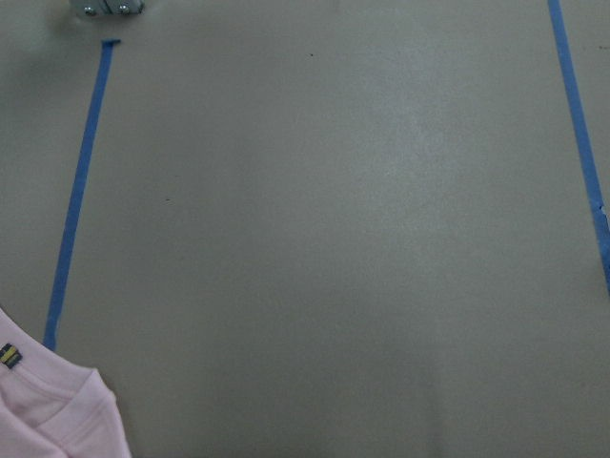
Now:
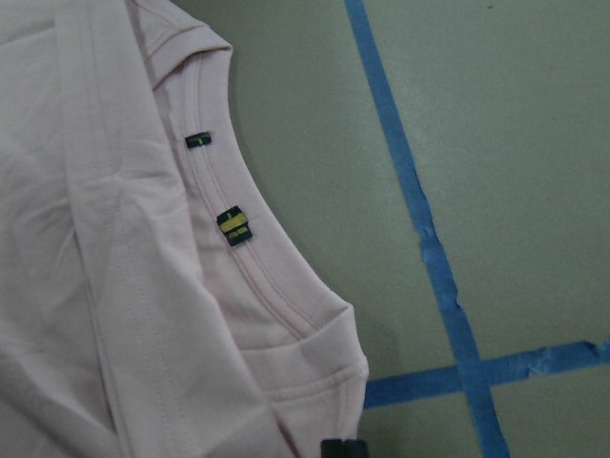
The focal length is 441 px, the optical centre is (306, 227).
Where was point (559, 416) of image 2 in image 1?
out of view
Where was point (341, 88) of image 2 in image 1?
[44, 246]
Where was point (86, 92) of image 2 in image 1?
out of view
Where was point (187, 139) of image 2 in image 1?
out of view
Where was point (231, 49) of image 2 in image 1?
out of view
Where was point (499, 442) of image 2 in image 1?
out of view
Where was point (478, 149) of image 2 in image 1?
[105, 310]
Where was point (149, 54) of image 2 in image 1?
out of view
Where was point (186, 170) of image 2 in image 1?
out of view
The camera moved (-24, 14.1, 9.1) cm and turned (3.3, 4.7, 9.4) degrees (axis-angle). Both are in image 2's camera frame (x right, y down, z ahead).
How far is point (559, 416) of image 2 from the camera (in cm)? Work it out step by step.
Match in image 1: out of view, so can't triangulate
Estimated depth: about 16.4 cm
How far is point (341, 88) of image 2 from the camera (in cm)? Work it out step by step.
Match in image 1: (44, 246)
Lens distortion: small
With the camera's turn undone = (44, 246) rotated by (-3.3, -4.7, -9.4) degrees = (0, 322)
Parallax in x = 0 - 341 = -341 px
Pixels from centre = 0 - 306 = -306 px
Depth = (focal length * move right - pixels from centre * move ahead) / parallax = (441 * (-24) - (-306) * 9.1) / (-341) = (-10584 - (-2784.6)) / (-341) = -7799.4 / (-341) = 22.9 cm
